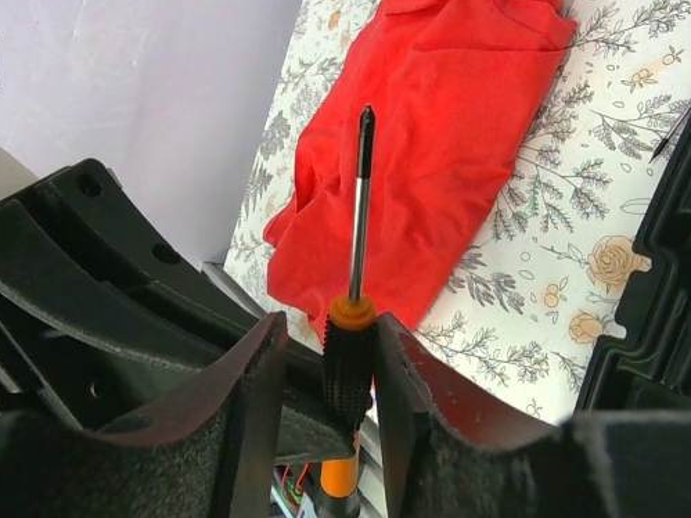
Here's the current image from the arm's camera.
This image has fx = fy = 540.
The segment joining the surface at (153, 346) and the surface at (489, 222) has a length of 26.1cm.
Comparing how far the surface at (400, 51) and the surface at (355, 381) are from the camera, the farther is the surface at (400, 51).
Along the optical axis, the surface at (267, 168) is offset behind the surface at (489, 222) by 26.3cm.
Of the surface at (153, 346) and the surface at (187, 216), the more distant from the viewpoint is the surface at (187, 216).
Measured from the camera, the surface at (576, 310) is 30.0cm away.
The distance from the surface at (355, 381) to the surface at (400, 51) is 31.8cm.
